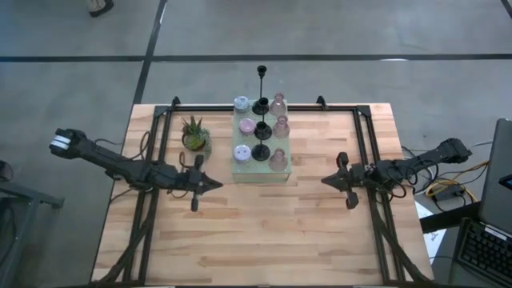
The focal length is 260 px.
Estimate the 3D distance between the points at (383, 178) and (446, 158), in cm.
24.8
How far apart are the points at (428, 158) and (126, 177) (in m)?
1.030
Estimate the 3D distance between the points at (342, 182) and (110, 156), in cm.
72.9
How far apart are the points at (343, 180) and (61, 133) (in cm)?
88.9
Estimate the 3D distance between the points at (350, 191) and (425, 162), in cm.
26.8
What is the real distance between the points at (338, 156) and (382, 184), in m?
0.166
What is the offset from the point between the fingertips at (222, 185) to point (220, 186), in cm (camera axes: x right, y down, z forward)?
-0.7, 0.1, -1.0
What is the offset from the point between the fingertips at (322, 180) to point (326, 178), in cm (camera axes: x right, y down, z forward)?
1.2, -0.6, -0.5
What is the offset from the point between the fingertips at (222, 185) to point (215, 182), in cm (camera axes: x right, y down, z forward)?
-2.2, -1.0, -1.2
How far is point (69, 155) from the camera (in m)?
0.746
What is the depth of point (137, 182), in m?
0.787
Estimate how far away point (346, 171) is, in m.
0.855
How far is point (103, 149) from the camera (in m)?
0.759
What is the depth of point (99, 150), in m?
0.753
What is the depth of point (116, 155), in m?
0.772
